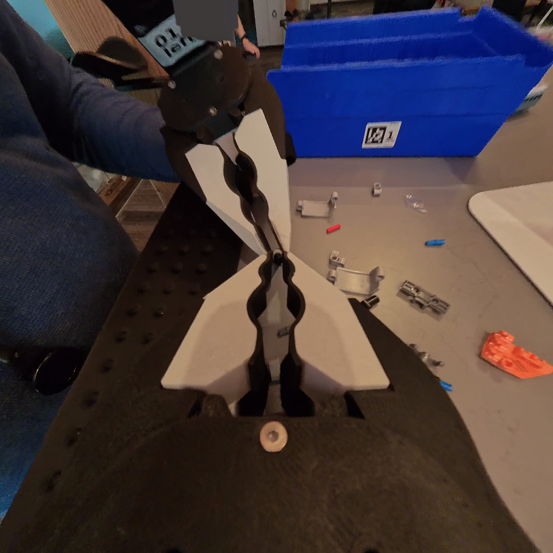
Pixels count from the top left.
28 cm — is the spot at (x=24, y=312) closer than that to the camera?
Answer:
Yes
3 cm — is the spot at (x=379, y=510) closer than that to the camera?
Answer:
No
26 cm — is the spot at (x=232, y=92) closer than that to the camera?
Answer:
Yes
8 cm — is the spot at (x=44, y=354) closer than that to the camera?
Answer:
No
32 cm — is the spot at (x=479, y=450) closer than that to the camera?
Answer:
Yes
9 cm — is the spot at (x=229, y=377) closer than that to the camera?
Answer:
Yes
